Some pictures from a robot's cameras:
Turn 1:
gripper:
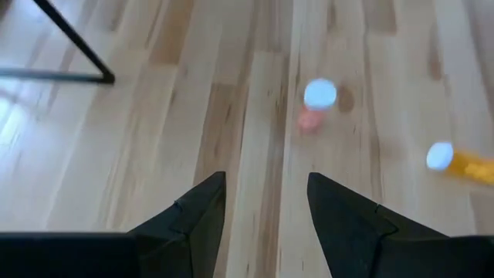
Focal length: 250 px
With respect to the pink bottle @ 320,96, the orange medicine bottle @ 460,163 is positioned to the right in the frame.
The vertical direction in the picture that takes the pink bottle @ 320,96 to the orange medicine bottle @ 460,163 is down.
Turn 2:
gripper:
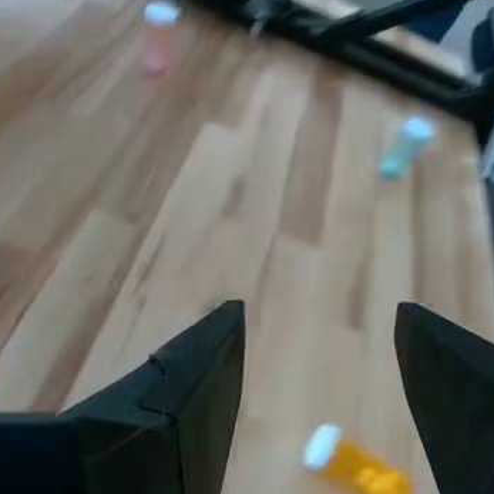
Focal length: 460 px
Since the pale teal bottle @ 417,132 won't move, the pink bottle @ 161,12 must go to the right in the image to meet it.
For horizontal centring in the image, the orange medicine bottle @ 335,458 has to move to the left.
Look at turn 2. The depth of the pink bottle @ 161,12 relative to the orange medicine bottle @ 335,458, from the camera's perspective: farther.
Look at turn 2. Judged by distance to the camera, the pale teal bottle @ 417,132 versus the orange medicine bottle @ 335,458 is farther.
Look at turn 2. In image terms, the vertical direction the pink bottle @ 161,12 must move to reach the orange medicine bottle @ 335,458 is down.
